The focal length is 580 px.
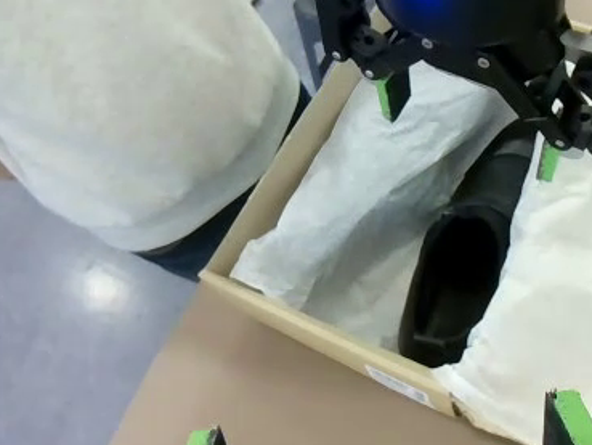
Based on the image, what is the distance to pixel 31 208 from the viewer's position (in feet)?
7.204

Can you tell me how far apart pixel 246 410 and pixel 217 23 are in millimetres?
400

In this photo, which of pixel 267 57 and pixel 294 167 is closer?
pixel 294 167

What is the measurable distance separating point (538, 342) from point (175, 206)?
45.4 centimetres

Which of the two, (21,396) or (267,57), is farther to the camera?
(21,396)

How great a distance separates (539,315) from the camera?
36.2 cm

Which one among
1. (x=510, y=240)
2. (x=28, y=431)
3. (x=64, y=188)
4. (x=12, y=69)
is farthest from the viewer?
(x=28, y=431)

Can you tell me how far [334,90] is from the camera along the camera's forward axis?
520mm

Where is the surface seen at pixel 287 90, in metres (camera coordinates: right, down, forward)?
(-0.013, -0.173, 0.757)

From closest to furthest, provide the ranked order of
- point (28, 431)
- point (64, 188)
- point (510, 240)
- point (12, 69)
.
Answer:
point (510, 240)
point (12, 69)
point (64, 188)
point (28, 431)

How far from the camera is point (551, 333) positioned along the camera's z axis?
0.361 meters

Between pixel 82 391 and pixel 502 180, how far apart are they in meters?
1.651

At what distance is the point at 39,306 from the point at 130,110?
5.395 ft

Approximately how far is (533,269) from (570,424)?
0.275m

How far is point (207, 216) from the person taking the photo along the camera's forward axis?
0.727 metres

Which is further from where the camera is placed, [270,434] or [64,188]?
[64,188]

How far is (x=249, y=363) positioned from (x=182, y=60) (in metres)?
0.309

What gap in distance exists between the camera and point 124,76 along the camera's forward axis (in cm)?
54.0

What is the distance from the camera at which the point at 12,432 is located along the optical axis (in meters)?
1.771

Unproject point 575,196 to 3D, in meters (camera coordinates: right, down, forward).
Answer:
(0.199, -0.019, 0.384)

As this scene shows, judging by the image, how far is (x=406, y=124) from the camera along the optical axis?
0.487 meters

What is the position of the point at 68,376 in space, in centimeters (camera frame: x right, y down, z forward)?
(-76.2, 49.6, 178.6)

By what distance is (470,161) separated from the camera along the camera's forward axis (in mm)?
520
